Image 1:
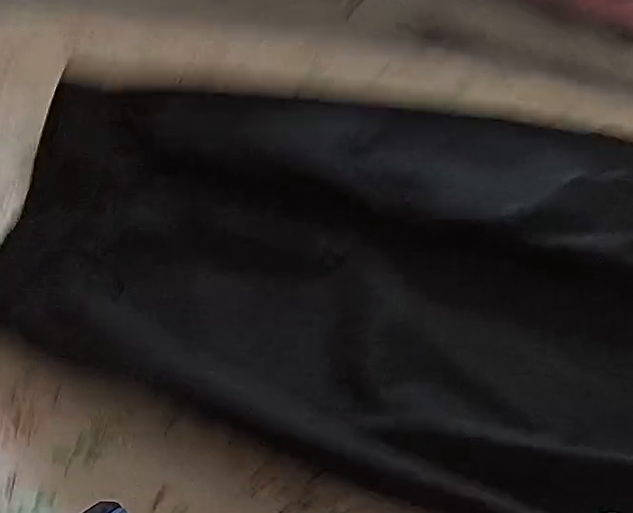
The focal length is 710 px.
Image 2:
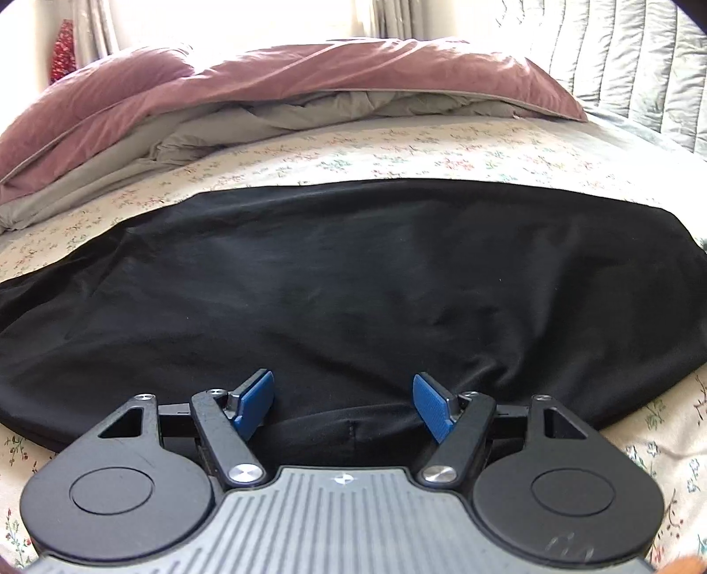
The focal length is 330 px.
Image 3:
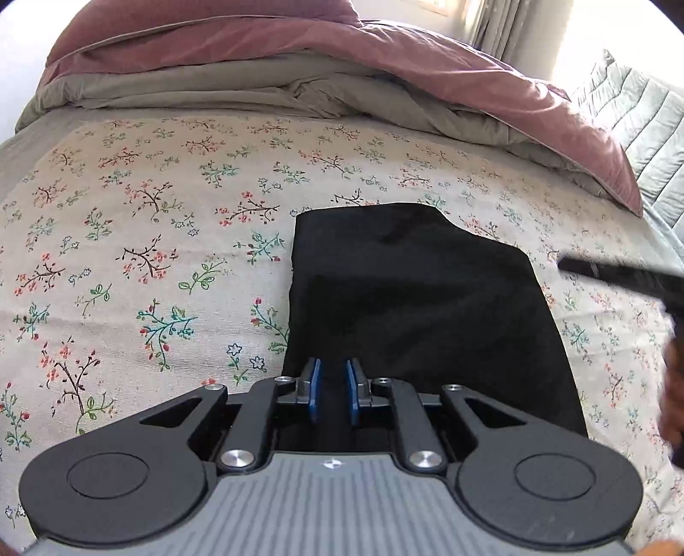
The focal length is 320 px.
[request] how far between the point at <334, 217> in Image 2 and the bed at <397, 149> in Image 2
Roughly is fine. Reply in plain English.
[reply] Around 24 cm, point to point.
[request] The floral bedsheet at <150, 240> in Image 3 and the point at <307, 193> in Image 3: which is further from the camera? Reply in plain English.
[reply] The point at <307, 193> in Image 3 is farther.
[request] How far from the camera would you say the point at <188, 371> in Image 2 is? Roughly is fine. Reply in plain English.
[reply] Maybe 16 cm.
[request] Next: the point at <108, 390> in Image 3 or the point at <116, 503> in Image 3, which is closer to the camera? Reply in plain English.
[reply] The point at <116, 503> in Image 3 is closer.
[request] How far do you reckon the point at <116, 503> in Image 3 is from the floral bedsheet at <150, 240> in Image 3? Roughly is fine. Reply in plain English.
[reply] Roughly 25 cm in a straight line.
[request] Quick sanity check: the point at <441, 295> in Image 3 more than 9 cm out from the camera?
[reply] Yep
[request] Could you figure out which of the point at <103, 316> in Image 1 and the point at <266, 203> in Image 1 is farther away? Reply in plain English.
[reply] Farther: the point at <266, 203> in Image 1
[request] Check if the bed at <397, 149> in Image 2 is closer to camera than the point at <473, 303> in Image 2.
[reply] Nope
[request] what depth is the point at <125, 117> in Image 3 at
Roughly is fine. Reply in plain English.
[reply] Maybe 40 cm.
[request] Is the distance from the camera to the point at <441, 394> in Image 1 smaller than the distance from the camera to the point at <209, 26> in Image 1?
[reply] Yep
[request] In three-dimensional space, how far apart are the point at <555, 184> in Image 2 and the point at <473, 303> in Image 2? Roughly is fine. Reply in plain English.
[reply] The distance is about 28 cm.
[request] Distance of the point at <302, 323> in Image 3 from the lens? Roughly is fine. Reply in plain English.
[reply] Its depth is about 20 cm.
